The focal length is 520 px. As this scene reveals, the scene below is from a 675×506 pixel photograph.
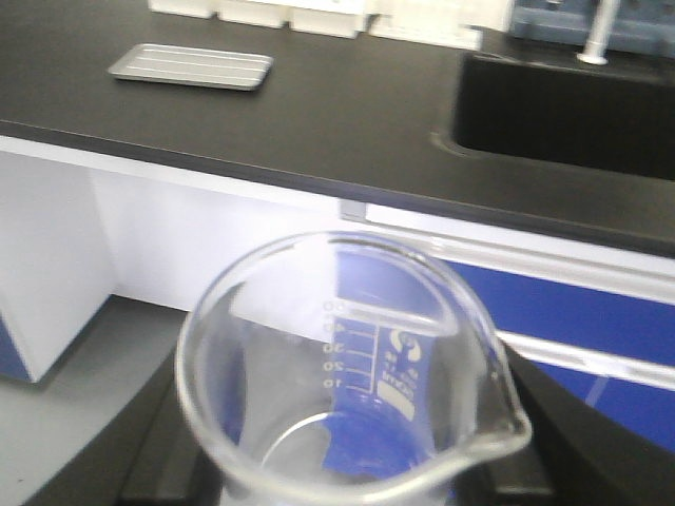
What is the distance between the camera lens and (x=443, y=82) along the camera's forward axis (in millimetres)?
937

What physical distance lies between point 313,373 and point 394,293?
29 millimetres

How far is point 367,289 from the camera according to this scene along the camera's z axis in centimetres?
11.3

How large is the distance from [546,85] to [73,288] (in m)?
1.16

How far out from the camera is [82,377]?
1310 millimetres

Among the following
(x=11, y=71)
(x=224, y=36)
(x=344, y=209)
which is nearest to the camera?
(x=344, y=209)

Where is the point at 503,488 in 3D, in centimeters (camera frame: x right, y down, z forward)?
(2.5, 3.8, 8.1)

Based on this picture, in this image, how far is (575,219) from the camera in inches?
24.87

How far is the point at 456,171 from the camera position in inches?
27.57

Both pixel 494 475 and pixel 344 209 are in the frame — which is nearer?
pixel 494 475

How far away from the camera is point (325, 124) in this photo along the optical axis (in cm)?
77.6

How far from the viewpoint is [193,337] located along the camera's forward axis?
4.10 inches

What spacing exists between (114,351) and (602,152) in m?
1.25

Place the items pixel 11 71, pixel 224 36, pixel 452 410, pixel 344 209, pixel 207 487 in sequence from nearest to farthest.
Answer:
1. pixel 207 487
2. pixel 452 410
3. pixel 344 209
4. pixel 11 71
5. pixel 224 36

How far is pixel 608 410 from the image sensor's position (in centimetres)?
78.0

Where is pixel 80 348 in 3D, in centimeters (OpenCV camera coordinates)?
(-67.2, 28.8, 137.5)

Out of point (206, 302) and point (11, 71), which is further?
point (11, 71)

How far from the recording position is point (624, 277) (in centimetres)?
65.3

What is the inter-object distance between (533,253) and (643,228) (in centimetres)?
12.6

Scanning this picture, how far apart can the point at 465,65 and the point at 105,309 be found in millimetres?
1141

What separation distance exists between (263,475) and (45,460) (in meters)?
1.40

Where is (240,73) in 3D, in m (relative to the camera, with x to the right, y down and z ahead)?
(-0.165, -0.277, 0.882)
